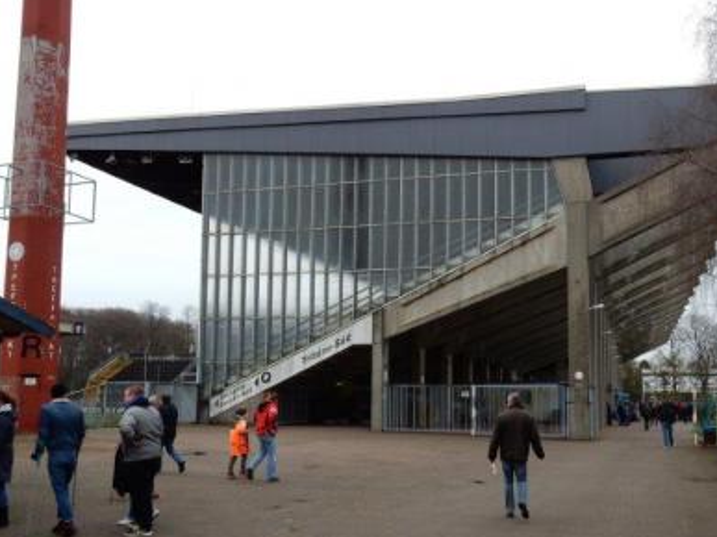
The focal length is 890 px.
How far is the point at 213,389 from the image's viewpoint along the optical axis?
139ft

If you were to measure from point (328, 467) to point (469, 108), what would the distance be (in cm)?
2422

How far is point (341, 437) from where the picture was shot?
30.5 metres

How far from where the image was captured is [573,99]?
37769 millimetres

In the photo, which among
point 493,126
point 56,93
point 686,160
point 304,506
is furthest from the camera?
point 493,126

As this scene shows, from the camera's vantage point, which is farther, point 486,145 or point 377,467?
point 486,145

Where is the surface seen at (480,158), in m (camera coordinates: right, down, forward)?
(5.41, -4.86, 39.53)

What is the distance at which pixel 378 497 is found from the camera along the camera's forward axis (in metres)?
13.5

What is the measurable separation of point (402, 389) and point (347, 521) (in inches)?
996

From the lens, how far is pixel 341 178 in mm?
41922

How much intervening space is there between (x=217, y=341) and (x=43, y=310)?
15.2 m

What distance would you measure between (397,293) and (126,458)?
30.6 meters

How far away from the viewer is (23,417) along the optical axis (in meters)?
27.1

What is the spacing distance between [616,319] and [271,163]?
95.8 feet

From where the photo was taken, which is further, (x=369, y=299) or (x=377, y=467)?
(x=369, y=299)

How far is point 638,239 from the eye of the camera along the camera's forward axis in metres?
38.0

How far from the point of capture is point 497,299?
123 feet

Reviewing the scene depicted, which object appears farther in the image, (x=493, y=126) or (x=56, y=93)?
(x=493, y=126)

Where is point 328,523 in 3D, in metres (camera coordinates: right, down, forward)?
(-0.36, 3.12, 10.77)

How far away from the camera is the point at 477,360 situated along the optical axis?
178 feet

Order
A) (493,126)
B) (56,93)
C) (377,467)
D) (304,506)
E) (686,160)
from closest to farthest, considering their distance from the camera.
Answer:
(304,506) < (686,160) < (377,467) < (56,93) < (493,126)

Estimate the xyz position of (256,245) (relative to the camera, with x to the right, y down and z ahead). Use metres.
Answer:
(-4.93, -1.10, 43.27)

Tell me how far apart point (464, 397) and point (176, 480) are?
20363mm
